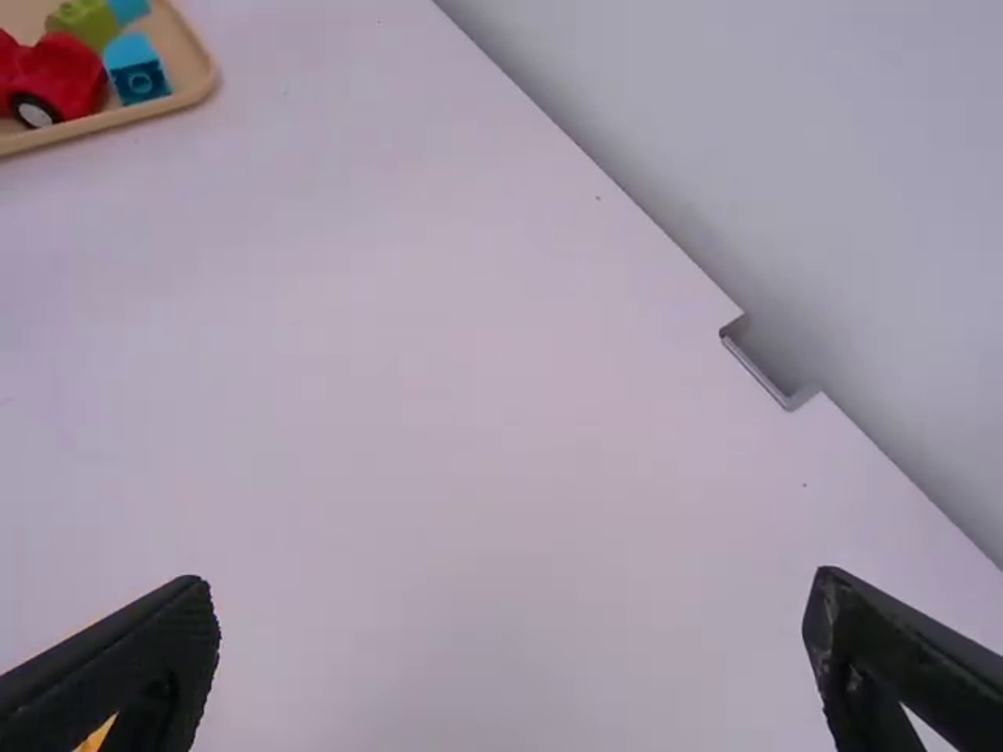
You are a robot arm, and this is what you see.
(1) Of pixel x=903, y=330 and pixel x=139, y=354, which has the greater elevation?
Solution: pixel x=903, y=330
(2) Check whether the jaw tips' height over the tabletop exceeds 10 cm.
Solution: yes
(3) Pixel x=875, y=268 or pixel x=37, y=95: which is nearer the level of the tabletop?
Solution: pixel x=37, y=95
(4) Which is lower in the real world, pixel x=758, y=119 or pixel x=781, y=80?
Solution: pixel x=758, y=119
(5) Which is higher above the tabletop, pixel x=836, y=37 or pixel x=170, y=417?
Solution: pixel x=836, y=37
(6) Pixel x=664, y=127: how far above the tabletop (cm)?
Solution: 4.0
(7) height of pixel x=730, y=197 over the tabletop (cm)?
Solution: 3.5
